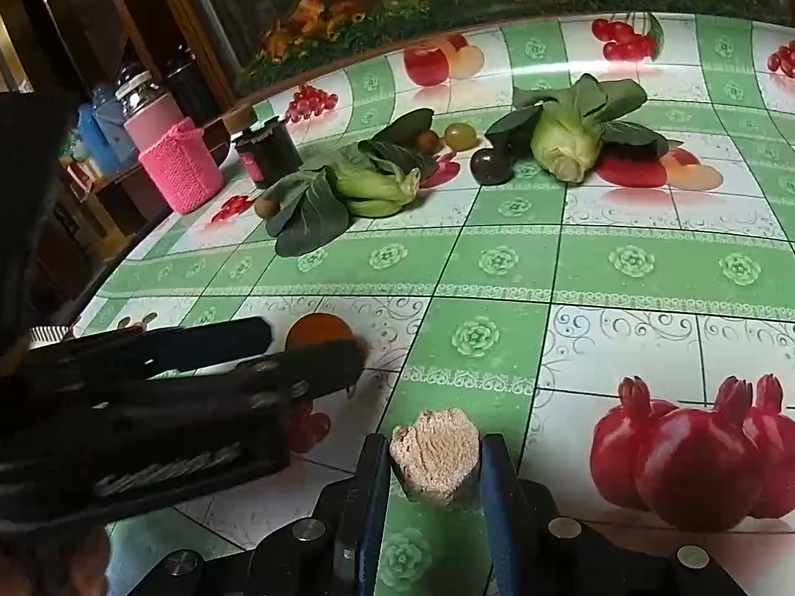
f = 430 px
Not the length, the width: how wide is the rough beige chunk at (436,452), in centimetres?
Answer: I'd put it at 2.4 centimetres.
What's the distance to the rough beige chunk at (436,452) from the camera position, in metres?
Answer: Roughly 0.113 metres from the viewpoint.
